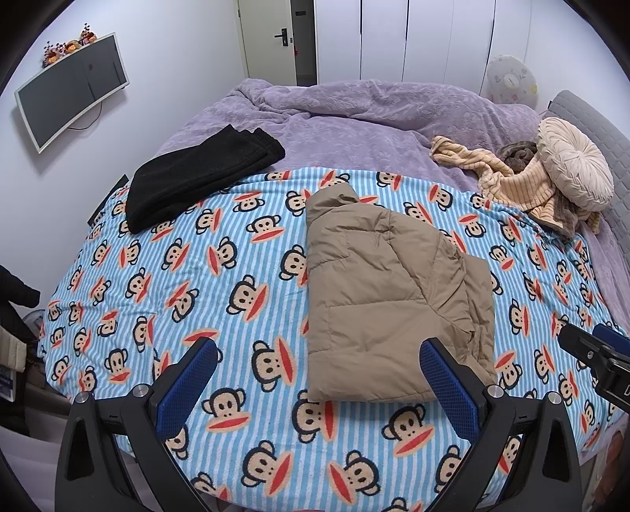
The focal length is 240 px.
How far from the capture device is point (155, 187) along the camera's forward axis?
520 mm

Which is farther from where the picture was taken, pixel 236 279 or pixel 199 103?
pixel 199 103

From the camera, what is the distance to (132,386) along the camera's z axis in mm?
317

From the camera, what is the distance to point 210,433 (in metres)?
0.28

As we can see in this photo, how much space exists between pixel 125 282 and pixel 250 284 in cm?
32.2

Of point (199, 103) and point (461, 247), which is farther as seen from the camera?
point (199, 103)

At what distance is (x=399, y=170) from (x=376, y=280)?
47.1 cm

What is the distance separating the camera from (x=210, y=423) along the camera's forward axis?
291 millimetres

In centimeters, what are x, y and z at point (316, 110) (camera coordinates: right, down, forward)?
(-0.2, -64.3, 83.4)

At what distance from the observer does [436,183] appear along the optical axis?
0.60 metres

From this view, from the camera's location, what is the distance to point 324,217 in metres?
0.41

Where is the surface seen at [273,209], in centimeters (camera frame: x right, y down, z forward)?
(-10.2, -13.8, 54.2)

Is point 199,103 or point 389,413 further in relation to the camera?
point 199,103

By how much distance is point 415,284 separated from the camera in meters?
0.32

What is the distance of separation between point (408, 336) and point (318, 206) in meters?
0.27

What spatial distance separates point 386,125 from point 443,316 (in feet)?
2.72

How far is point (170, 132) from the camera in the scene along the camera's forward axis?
1.37 m
